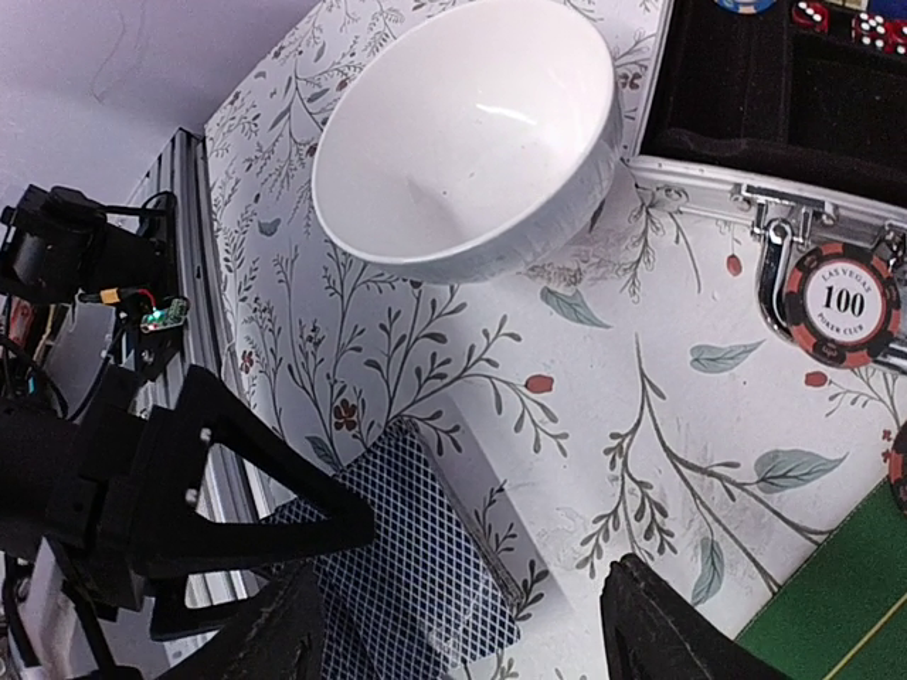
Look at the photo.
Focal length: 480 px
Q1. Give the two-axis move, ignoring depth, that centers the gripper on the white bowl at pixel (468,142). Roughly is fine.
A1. Right: 0 cm, up: 8 cm.

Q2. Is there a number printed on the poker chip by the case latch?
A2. Yes, it has 100 printed in the middle.

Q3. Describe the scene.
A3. A floral-patterned surface holds a white bowl, a dark blue checked cloth-like item and part of an open metal-edged case with a black interior and red dice. A poker chip sits by the case latch, and a green mat with a yellow line is at the lower right. A black robot arm with a gripper reaches in from the left over the checked item.

